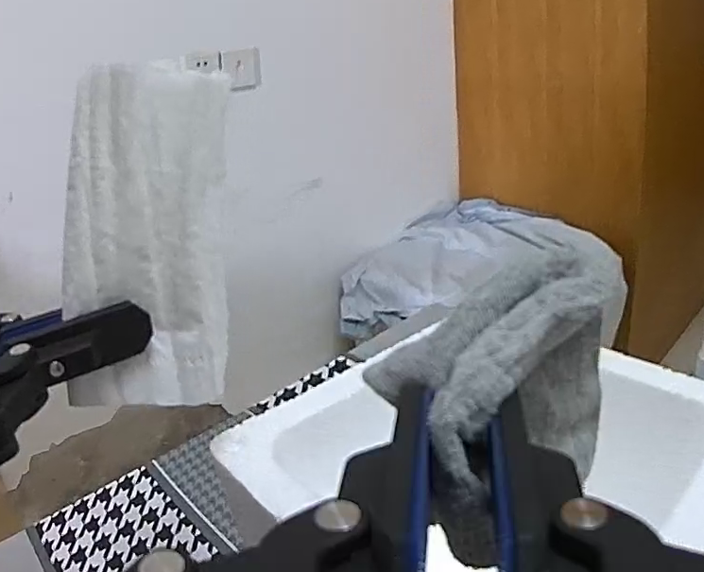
Straight-line distance, the surface at x=331, y=69 to the surface at x=250, y=355: 71 cm.
The real-world distance between the surface at x=474, y=420 and the surface at x=133, y=204 is approximately 13 cm.
From the lens, the surface at x=331, y=69 is about 131 cm away.
The surface at x=250, y=355 and the surface at x=133, y=204 differ in depth, and the closer of them is the surface at x=133, y=204.
The distance separating the surface at x=623, y=273 and the surface at x=642, y=464 is roughly 131 cm.
The image puts the surface at x=642, y=464 at a depth of 25 cm.
The depth of the surface at x=285, y=210 is 134 cm.
The camera's distance to the surface at x=474, y=420 comes out to 11 cm.
